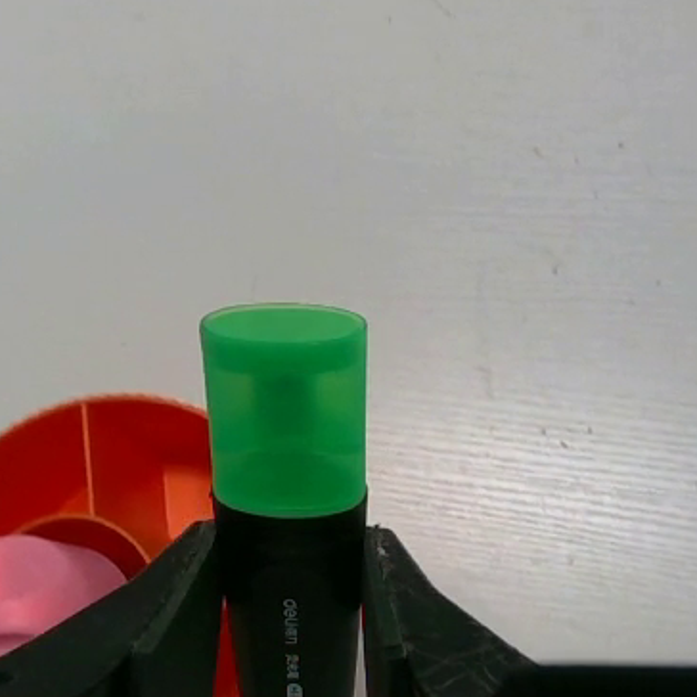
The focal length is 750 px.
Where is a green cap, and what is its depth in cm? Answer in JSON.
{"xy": [282, 362], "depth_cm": 11.6}
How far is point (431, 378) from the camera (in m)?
0.329
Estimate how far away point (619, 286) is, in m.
0.323
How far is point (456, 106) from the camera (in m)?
0.355
